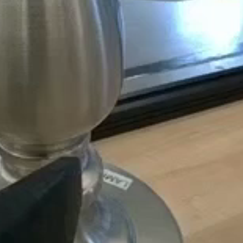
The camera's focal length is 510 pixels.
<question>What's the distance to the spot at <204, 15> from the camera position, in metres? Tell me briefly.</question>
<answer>The z-distance from the camera to the spot at <204, 15> is 2.640m.</answer>
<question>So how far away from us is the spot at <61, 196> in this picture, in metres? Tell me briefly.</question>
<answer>The estimated depth of the spot at <61, 196> from the camera is 0.094m.</answer>
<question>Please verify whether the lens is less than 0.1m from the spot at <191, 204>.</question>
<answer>No.</answer>
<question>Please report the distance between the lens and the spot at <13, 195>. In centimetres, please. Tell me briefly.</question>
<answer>The spot at <13, 195> is at a depth of 8.7cm.</answer>
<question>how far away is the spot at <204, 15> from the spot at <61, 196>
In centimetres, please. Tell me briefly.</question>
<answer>The distance separating the spot at <61, 196> and the spot at <204, 15> is roughly 265.0cm.</answer>
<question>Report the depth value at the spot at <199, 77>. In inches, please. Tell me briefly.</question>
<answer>Along the camera's viewing axis, the spot at <199, 77> is 16.3in out.</answer>
